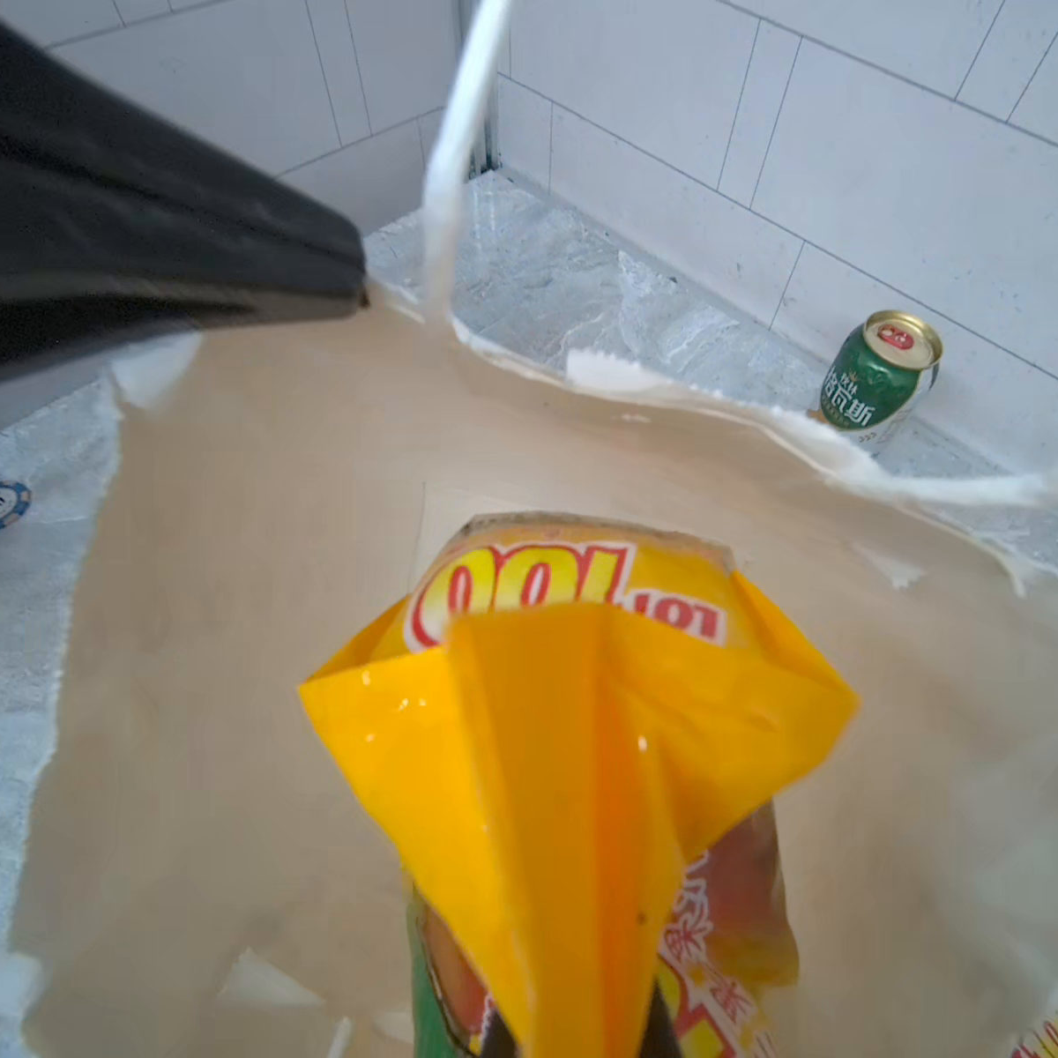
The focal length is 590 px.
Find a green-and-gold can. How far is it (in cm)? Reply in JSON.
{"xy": [883, 372], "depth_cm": 39.5}
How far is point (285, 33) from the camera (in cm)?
51.6
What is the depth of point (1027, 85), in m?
0.381
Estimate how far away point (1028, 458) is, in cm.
51.1
